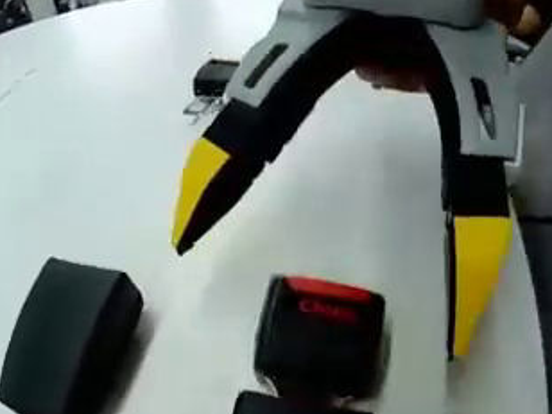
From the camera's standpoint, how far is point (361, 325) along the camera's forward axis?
140 mm

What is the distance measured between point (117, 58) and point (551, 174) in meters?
0.50

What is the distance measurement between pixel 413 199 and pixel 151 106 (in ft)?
0.79

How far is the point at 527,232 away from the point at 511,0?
164 millimetres

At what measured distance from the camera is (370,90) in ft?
1.17

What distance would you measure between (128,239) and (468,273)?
0.18 meters

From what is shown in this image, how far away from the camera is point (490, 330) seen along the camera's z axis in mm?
171

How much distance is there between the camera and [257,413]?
0.379 feet

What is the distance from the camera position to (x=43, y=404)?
117mm

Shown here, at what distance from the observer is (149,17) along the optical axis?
2.076 ft

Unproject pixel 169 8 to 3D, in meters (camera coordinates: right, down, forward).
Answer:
(-0.206, -0.416, 0.681)

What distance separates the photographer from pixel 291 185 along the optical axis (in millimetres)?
248

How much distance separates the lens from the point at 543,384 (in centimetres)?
14.6

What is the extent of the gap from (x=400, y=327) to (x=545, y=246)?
0.420ft

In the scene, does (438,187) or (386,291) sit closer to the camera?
(386,291)

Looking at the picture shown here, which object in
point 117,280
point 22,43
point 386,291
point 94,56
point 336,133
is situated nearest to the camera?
point 117,280

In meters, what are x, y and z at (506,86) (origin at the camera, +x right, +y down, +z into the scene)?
(0.085, -0.049, 0.120)

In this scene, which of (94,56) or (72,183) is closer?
(72,183)

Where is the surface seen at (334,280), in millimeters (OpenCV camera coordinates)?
(31, 38, 193)

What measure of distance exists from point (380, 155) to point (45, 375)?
0.828 ft

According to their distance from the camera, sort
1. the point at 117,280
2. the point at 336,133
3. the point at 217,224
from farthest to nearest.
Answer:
the point at 336,133
the point at 217,224
the point at 117,280

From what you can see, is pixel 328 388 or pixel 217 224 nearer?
pixel 328 388

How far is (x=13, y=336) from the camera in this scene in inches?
5.26
